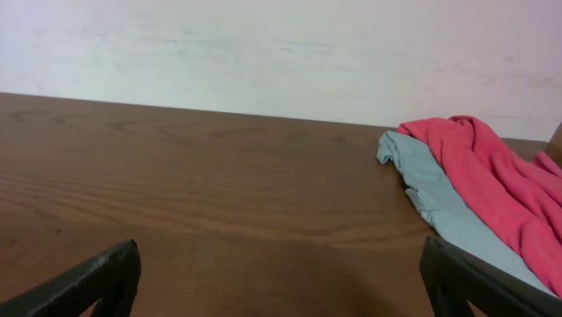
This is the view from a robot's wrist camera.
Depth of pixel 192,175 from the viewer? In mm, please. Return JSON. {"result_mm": 413}
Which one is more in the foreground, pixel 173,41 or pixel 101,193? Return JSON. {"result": "pixel 101,193"}
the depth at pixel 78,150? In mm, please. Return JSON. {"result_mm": 444}
